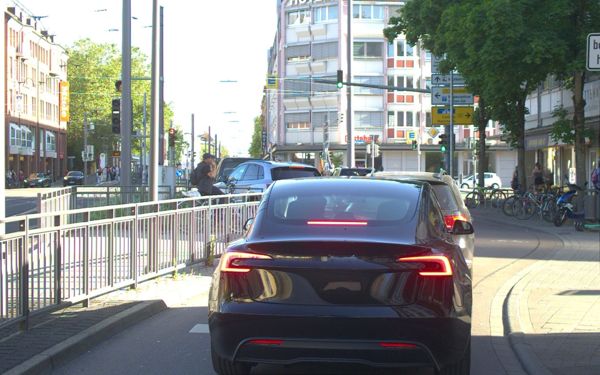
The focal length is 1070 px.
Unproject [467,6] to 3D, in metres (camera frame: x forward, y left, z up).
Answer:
(30.13, -4.76, 4.95)

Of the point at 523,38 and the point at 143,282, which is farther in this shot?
the point at 523,38

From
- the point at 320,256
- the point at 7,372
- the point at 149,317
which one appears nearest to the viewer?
the point at 320,256

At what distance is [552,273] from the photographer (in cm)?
1535

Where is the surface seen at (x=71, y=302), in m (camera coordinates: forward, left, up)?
(9.73, 2.06, -1.07)

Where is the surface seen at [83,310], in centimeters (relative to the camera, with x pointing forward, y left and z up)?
(1032, 207, -122)

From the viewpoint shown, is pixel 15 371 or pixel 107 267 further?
pixel 107 267

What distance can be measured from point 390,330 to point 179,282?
6.37 metres

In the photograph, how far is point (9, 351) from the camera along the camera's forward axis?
8068 mm

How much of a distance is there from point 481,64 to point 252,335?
24.1 metres

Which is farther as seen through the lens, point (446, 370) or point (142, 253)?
point (142, 253)

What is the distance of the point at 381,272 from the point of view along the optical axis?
679 centimetres

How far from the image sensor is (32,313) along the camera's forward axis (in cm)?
890

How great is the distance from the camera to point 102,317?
10006 millimetres

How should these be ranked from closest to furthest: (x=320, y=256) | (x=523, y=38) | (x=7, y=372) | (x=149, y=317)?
(x=320, y=256) → (x=7, y=372) → (x=149, y=317) → (x=523, y=38)

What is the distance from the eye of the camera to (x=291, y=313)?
6850mm

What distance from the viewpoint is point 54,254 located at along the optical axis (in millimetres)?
9317

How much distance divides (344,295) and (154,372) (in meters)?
1.89

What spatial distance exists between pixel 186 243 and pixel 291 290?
6.44m

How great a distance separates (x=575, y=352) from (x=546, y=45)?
19.2 meters

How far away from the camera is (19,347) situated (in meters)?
8.28

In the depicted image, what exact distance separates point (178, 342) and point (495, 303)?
435cm

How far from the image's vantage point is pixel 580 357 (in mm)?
8644
